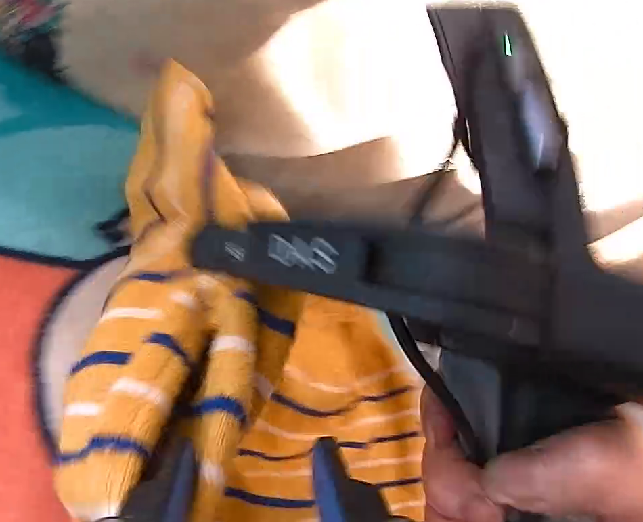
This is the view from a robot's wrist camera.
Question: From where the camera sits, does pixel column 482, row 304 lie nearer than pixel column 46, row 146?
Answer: Yep

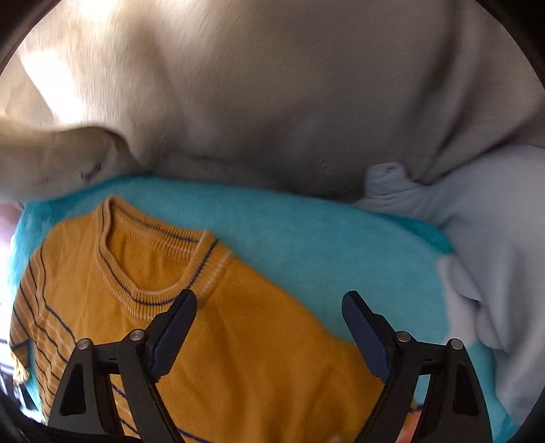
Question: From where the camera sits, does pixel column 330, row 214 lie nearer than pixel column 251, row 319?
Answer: Nope

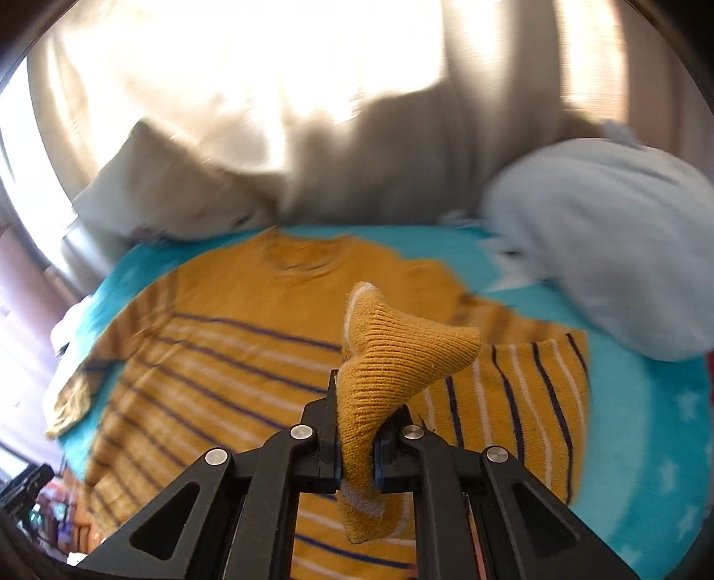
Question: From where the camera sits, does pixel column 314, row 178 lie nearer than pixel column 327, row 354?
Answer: Nope

